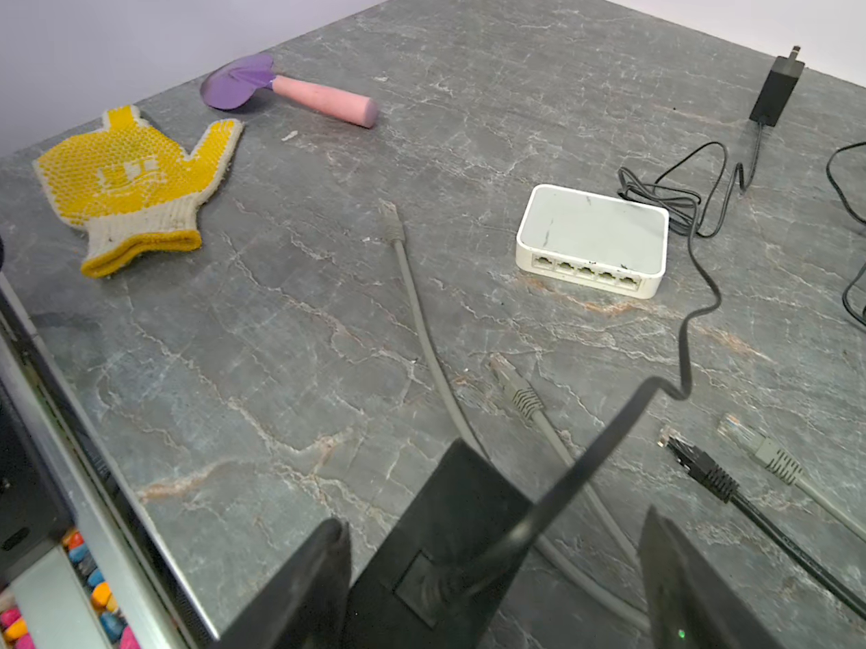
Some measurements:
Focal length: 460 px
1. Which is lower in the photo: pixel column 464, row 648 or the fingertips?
Pixel column 464, row 648 is lower in the photo.
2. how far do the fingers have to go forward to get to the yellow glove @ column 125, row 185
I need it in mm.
Around 311 mm to go.
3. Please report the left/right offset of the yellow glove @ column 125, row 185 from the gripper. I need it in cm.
Roughly 29.8 cm to the left for the yellow glove @ column 125, row 185.
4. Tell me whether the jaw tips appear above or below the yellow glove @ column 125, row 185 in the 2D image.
The jaw tips appear below the yellow glove @ column 125, row 185 in the 2D image.
